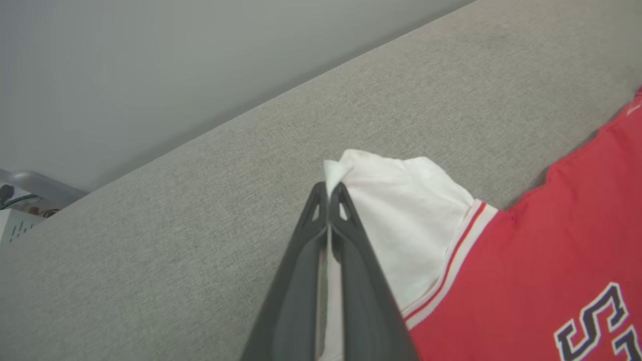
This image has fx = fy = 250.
Q: For my depth test, please say which of point (293,76) and point (492,152) is the farther object.
A: Point (293,76).
Q: Kindly provide the distance between point (247,192) and point (305,133).
A: 74 mm.
Q: How far from the camera would you say point (247,192) is?
A: 201 mm.
